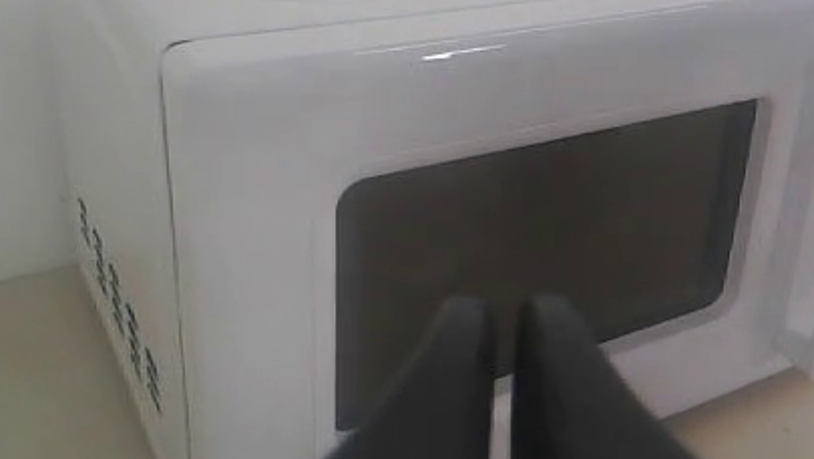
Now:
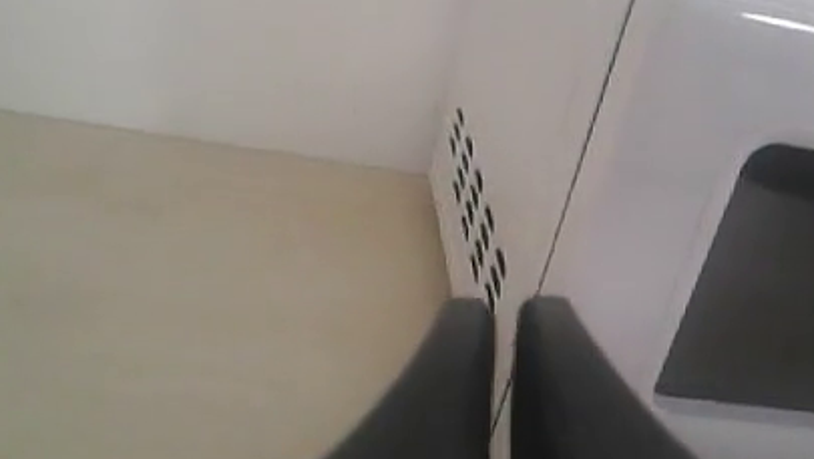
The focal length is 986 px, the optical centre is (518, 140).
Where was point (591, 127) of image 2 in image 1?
[174, 225]
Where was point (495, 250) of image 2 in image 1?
[145, 351]
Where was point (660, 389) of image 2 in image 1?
[339, 427]
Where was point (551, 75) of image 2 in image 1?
[131, 168]
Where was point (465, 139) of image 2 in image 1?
[92, 231]
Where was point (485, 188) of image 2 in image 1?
[120, 283]
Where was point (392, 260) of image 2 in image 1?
[65, 375]
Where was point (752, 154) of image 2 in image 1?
[341, 196]
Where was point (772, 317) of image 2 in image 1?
[423, 322]
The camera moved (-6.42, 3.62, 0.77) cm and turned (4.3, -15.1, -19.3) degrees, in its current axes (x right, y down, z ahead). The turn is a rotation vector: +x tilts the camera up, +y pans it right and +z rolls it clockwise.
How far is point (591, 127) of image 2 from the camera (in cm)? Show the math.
In image 1: (174, 225)
Lens distortion: small
Corrected for the turn = (174, 225) rotated by (-4.3, 15.1, 19.3) degrees = (421, 221)
Disparity in x = 421 − 591 = -170 px
Pixels from centre = 421 − 518 = -97 px
Depth = (focal length × move right − pixels from centre × move ahead) ÷ disparity = (986 × (-6.42) − (-97) × 0.77) ÷ (-170) = (-6330.12 − (-74.69)) ÷ (-170) = -6255.43 ÷ (-170) = 36.8 cm
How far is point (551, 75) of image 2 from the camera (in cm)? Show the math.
In image 1: (131, 168)
Lens distortion: small
Corrected for the turn = (131, 168) rotated by (-4.3, 15.1, 19.3) degrees = (404, 157)
Disparity in x = 404 − 551 = -147 px
Pixels from centre = 404 − 518 = -114 px
Depth = (focal length × move right − pixels from centre × move ahead) ÷ disparity = (986 × (-6.42) − (-114) × 0.77) ÷ (-147) = (-6330.12 − (-87.78)) ÷ (-147) = -6242.34 ÷ (-147) = 42.5 cm
